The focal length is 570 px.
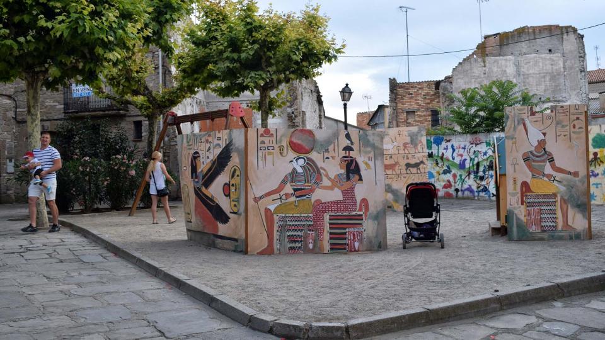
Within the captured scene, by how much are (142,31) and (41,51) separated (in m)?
2.56

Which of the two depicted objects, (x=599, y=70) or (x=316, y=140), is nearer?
(x=316, y=140)

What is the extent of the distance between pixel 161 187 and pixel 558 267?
31.2 feet

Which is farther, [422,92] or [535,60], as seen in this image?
[422,92]

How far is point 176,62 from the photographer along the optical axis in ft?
66.6

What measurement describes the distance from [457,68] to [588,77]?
73.6 ft

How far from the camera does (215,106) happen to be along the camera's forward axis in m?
32.5

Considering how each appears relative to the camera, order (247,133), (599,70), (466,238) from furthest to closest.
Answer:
(599,70) → (466,238) → (247,133)

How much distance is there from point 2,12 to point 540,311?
1132 cm

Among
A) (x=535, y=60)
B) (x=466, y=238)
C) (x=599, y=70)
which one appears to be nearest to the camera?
(x=466, y=238)

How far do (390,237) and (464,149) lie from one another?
9.85 m

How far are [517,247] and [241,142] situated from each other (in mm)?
4729

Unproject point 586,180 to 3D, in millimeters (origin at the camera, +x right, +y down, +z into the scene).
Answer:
(4836, 177, 9680)

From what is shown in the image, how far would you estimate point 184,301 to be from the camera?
6.14 m

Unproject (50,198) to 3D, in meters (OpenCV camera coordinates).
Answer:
(-5.29, 0.59, 11.93)

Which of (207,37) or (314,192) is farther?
(207,37)

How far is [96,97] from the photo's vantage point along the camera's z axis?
80.0ft

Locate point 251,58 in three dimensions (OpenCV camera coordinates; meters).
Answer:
(-1.67, -3.67, 18.66)

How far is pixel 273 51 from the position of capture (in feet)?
61.8

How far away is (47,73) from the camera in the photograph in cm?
1281

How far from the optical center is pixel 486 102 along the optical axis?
24.2 metres

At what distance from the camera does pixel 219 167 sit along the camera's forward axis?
9.35 metres

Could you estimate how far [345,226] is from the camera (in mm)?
8961
